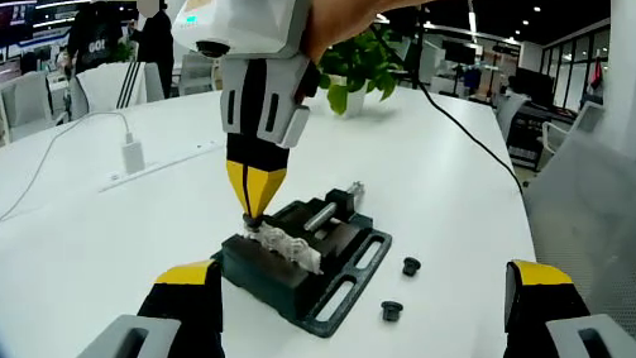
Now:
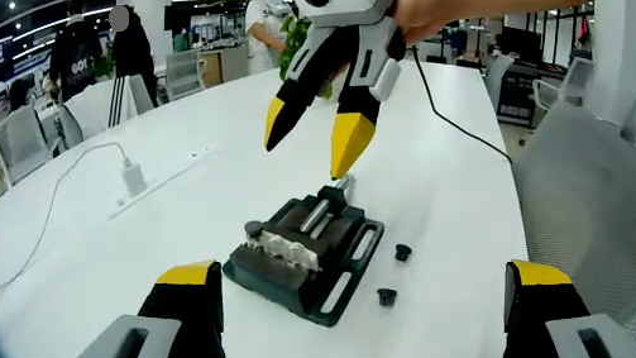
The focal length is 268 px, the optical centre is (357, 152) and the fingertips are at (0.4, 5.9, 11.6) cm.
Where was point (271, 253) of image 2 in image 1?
[268, 247]
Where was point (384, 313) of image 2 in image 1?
[388, 326]
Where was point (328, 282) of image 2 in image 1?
[327, 288]
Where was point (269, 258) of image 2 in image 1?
[266, 252]
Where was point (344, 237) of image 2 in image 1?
[349, 244]
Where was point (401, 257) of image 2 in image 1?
[409, 271]
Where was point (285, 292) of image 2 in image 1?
[279, 292]
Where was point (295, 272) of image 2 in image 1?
[292, 271]
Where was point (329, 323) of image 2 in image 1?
[325, 332]
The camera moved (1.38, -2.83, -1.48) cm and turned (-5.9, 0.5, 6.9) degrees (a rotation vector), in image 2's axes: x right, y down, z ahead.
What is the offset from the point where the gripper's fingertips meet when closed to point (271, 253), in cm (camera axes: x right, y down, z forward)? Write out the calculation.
Match in image 1: (268, 247)
Lens distortion: too large to triangulate
Depth ≈ 22.1 cm
Right of the camera ≈ -7.8 cm
Down from the camera ≈ 9.1 cm
Offset = (right, down, depth) - fingertips = (-7.8, 9.1, 22.1) - (0.4, 5.9, 11.6) = (-8.2, 3.2, 10.5) cm
Would the fingertips close on that exact spot? no
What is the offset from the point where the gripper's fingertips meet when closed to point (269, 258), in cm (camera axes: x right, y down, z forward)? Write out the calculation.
Match in image 1: (266, 252)
Lens distortion: too large to triangulate
Depth ≈ 21.7 cm
Right of the camera ≈ -7.9 cm
Down from the camera ≈ 9.5 cm
Offset = (right, down, depth) - fingertips = (-7.9, 9.5, 21.7) - (0.4, 5.9, 11.6) = (-8.3, 3.6, 10.1) cm
Would the fingertips close on that exact spot? no
